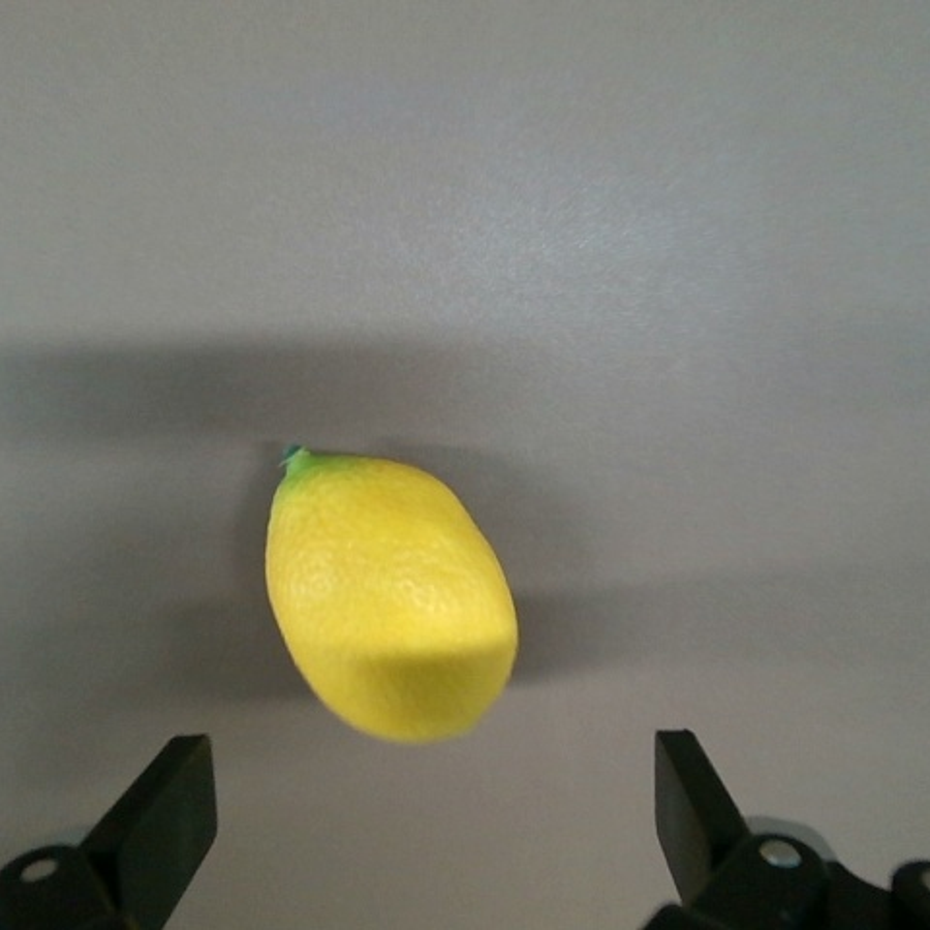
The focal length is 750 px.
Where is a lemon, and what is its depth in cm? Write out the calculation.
Pixel: (392, 601)
Edge pixels: (374, 734), (408, 465)
Apparent size = √((408 − 374)² + (734 − 465)²) = 271 px
Real size ≈ 7.3 cm
Depth = focal length × real size / apparent size = 750 × 7.3 / 271 = 20.2 cm
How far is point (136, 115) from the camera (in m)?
0.204
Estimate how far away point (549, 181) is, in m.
0.215
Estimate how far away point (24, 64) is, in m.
0.199
